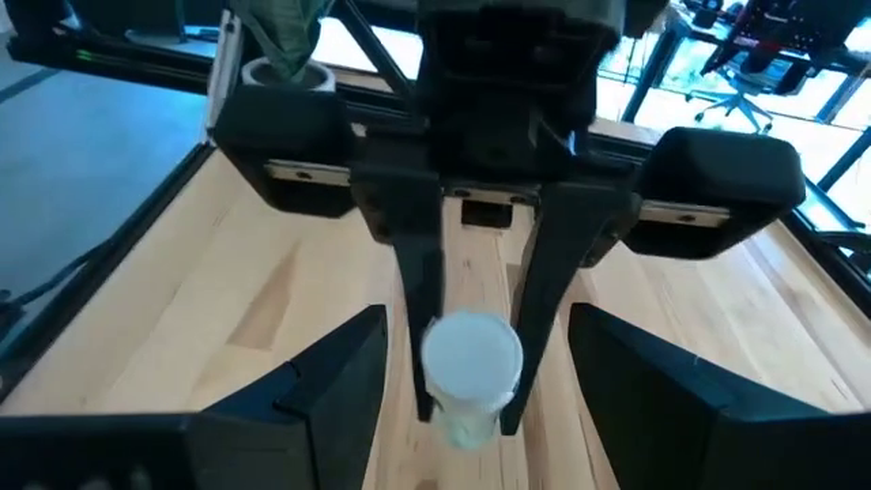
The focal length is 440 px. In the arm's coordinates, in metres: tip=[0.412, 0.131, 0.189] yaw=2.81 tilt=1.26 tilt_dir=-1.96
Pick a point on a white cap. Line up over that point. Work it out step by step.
White cap: pixel (470, 349)
Spot straight below the gripper: (483, 330)
Error right in the picture ≈ -0.003 m
Error up in the picture ≈ -0.004 m
Picture right, in the arm's axes = (cos(yaw), sin(yaw)) = (cos(2.81), sin(2.81)) = (-0.946, 0.326)
Picture up, in the arm's axes = (-sin(yaw), cos(yaw)) = (-0.326, -0.946)
Move = error right * picture right + error up * picture up = -0.003 * (-0.946, 0.326) + (-0.004) * (-0.326, -0.946) = (0.004, 0.003) m
Goal = tip + move = (0.412, 0.131) + (0.004, 0.003) = (0.416, 0.134) m
Distance to move = sqrt(0.004^2 + 0.003^2) = 0.005 m
Lined up to begin with (within 0.02 m)? 0.005 < 0.02, so yes
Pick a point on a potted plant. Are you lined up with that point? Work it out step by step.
Potted plant: pixel (282, 21)
Spot straight below the gripper: (483, 330)
Error right in the picture ≈ -0.156 m
Error up in the picture ≈ 0.368 m
Picture right, in the arm's axes = (cos(yaw), sin(yaw)) = (cos(2.81), sin(2.81)) = (-0.946, 0.326)
Picture up, in the arm's axes = (-sin(yaw), cos(yaw)) = (-0.326, -0.946)
Move = error right * picture right + error up * picture up = -0.156 * (-0.946, 0.326) + 0.368 * (-0.326, -0.946) = (0.028, -0.399) m
Goal = tip + move = (0.412, 0.131) + (0.028, -0.399) = (0.440, -0.268) m
Distance to move = sqrt(0.028^2 + (-0.399)^2) = 0.400 m
Lined up (within 0.02 m)? 0.400 >= 0.02, so no
